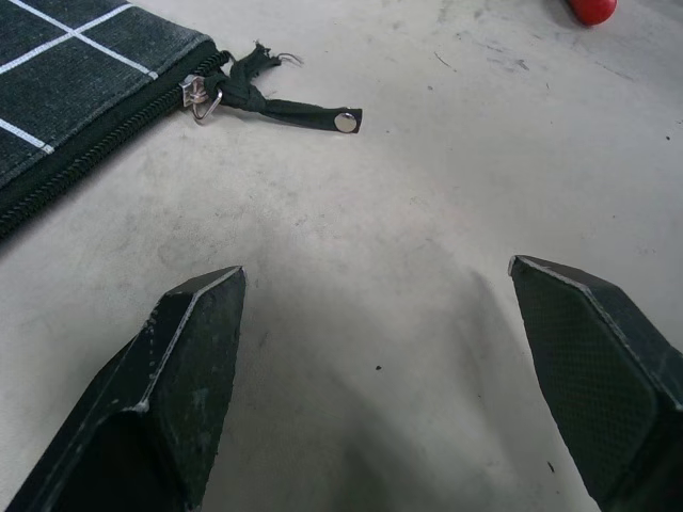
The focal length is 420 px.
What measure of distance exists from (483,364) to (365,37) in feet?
0.479

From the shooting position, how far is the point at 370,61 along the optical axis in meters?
0.171

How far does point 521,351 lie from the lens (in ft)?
0.353

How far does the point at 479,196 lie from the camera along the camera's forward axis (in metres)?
0.137

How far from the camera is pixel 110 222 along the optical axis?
0.372 feet

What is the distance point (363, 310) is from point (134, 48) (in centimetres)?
11.3

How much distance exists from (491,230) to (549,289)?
0.047m

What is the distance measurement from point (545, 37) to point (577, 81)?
3.5 cm

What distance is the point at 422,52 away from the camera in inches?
7.09

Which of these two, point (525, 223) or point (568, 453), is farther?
point (525, 223)

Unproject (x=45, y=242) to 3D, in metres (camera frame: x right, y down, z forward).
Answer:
(-0.077, -0.004, 0.108)

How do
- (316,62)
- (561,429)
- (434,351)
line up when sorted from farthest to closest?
1. (316,62)
2. (434,351)
3. (561,429)

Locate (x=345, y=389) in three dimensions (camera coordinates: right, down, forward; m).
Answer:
(0.001, 0.031, 0.099)

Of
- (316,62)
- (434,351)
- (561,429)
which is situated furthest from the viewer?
(316,62)

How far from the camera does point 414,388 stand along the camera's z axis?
0.330 ft

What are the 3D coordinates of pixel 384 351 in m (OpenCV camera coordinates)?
(0.010, 0.023, 0.105)

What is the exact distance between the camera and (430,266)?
120mm

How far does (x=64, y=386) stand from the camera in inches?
3.53

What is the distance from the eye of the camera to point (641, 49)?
0.206 metres

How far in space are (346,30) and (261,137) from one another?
79 millimetres

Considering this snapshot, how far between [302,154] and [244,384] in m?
0.075

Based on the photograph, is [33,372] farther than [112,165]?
No

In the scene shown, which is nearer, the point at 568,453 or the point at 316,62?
the point at 568,453
